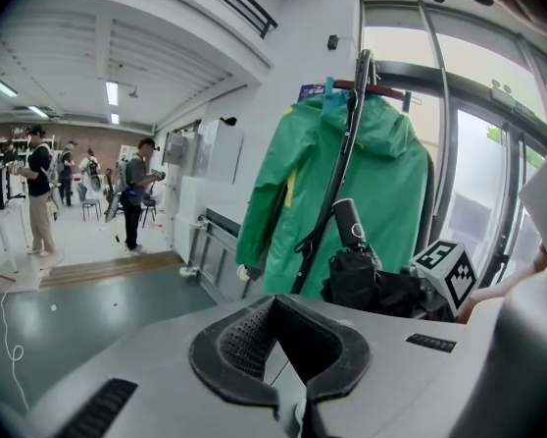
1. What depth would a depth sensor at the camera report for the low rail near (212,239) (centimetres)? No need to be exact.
From the lens, the low rail near (212,239) is about 133 cm away.
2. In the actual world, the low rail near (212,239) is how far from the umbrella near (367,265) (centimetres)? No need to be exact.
The distance of the low rail near (212,239) from the umbrella near (367,265) is about 137 cm.
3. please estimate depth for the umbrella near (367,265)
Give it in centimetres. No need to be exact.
The umbrella near (367,265) lies at roughly 15 cm from the camera.
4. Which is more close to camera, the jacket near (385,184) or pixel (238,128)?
Comparing the jacket near (385,184) with pixel (238,128), the nearer to the camera is the jacket near (385,184).
